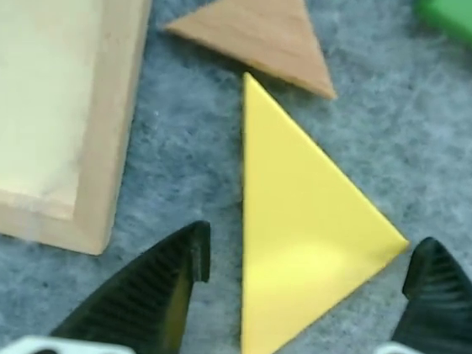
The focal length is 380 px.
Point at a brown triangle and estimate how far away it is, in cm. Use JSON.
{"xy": [262, 29], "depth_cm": 9.5}
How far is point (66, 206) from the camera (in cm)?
10.9
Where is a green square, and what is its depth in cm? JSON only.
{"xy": [458, 1], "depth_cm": 9.3}
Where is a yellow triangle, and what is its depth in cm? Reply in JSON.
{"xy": [290, 202], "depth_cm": 10.9}
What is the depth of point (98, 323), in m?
0.080
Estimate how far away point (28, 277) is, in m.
0.125
